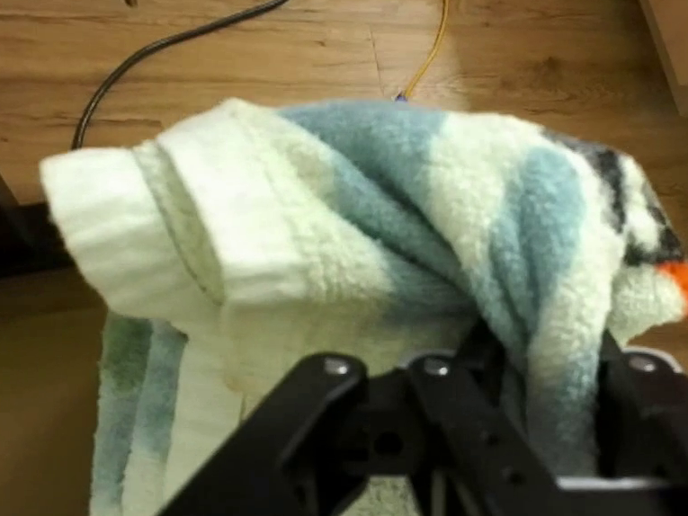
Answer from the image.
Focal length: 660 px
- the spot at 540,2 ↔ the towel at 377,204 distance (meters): 1.250
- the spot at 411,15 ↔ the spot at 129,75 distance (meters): 0.484
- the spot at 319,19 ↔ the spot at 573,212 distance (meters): 1.066
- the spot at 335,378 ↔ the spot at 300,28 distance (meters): 1.067
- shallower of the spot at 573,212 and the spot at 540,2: spot at 573,212
